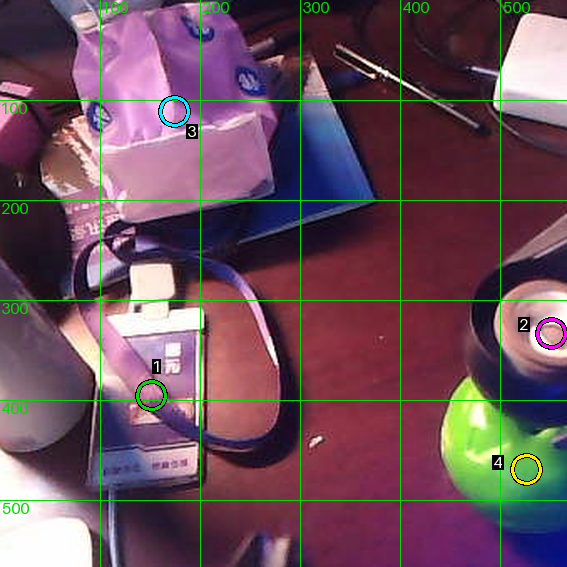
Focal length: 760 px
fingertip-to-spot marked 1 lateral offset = 4.0 inches to the left
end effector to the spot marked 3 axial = 13.8 inches
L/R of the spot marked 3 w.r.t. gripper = left
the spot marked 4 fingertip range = 10.0 inches
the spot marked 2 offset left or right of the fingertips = 3.4 inches to the right
